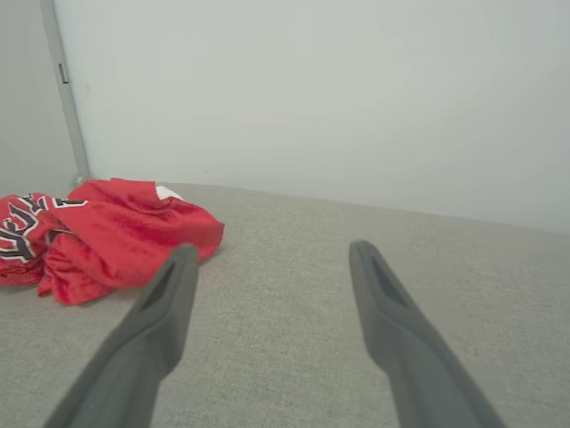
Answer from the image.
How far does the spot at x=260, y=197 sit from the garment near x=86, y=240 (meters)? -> around 0.252 m
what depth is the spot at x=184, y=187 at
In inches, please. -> around 21.4 in
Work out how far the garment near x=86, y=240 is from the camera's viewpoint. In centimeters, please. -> around 28.9 cm
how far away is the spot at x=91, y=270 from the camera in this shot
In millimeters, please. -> around 289 mm
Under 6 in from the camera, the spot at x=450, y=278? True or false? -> false
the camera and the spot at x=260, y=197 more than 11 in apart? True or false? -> true
